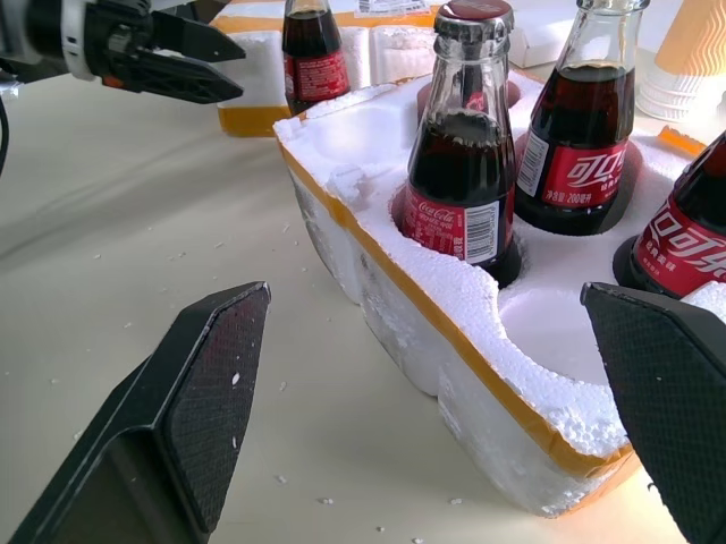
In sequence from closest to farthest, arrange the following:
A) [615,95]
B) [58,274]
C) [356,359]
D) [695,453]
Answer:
1. [695,453]
2. [615,95]
3. [356,359]
4. [58,274]

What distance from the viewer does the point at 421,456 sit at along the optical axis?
0.231 m

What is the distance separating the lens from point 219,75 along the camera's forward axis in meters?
0.323

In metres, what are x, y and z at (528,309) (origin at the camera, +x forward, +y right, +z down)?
(0.202, 0.077, 0.017)

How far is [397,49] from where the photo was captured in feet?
1.344

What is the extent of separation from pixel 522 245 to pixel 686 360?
172 mm

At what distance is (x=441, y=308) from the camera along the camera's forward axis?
0.172 m

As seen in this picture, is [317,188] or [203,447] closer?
[203,447]

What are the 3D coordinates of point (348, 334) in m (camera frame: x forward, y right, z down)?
(0.288, -0.006, 0.041)

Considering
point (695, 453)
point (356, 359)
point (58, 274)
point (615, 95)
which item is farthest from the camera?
point (58, 274)

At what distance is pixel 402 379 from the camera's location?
0.859 ft

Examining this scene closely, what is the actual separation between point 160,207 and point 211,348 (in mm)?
384

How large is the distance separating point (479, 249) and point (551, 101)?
0.080 m

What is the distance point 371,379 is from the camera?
0.868 feet

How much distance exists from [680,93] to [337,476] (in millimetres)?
474

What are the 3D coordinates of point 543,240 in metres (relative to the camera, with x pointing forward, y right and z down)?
(0.235, 0.098, -0.016)

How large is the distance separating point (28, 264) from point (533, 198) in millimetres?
396

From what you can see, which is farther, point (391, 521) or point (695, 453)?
point (391, 521)

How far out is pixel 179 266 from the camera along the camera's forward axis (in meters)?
0.350

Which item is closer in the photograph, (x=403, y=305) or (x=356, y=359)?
(x=403, y=305)

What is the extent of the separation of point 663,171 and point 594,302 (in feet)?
0.556

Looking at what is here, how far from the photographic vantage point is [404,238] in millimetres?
205

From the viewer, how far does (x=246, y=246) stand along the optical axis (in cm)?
36.1
